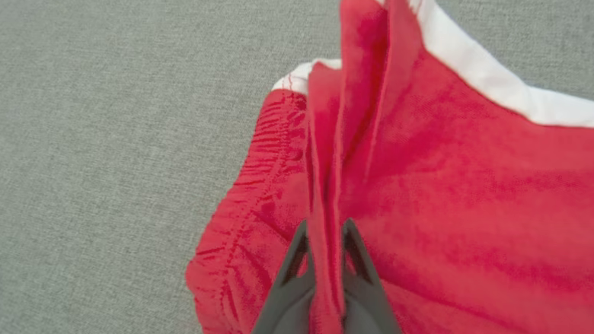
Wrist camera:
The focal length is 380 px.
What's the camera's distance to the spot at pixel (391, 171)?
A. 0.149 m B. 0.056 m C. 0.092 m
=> A.
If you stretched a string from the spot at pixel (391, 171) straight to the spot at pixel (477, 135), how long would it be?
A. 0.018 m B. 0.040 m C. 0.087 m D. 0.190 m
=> B.
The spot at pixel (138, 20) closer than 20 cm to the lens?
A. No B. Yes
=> A.
